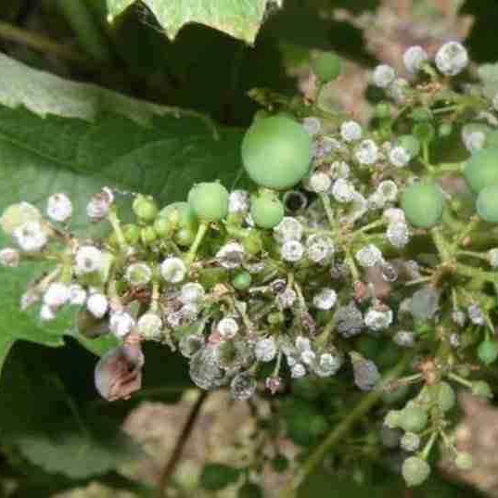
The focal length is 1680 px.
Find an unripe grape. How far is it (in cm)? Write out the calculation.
Pixel: (276, 152)
Edges: (267, 118), (286, 188)
Apparent size = √((286 - 267)² + (188 - 118)²) = 73 px
Real size ≈ 1.1 cm
Depth = focal length · real size / apparent size = 1680 · 1.1 / 73 = 25.3 cm
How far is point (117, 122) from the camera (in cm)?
30.0
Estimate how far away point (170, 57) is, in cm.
40.2
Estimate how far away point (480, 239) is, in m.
0.283
